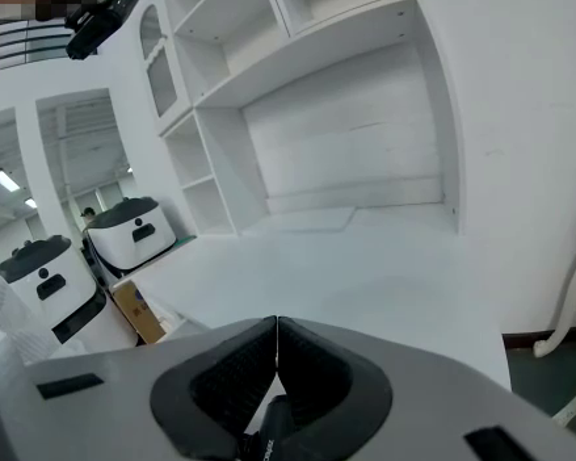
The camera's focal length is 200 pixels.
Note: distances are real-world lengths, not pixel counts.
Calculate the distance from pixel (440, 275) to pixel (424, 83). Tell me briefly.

Best guess: 21.3 inches.

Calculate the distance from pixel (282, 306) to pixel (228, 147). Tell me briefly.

Best guess: 24.3 inches.

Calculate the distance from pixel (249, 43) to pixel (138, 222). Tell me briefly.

Best guess: 47.0 inches.

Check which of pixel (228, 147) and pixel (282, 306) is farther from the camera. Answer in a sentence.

That's pixel (228, 147).

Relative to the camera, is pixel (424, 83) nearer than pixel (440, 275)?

no

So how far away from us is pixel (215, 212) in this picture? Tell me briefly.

Approximately 37.9 inches.

